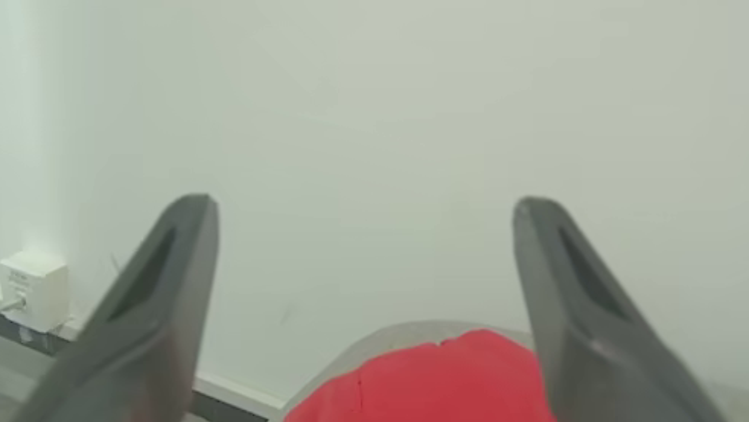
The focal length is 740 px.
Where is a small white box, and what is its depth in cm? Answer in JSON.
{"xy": [37, 300], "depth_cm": 98.8}
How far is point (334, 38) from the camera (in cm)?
73.0
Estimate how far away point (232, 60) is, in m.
0.794
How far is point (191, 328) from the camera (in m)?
0.090
